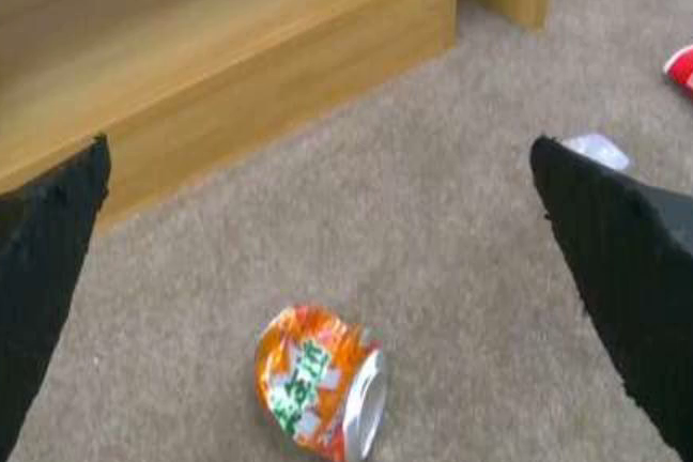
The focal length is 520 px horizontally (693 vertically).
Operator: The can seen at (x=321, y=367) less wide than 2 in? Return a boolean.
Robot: False
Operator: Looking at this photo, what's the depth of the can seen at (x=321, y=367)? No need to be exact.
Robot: About 37 cm from the camera.
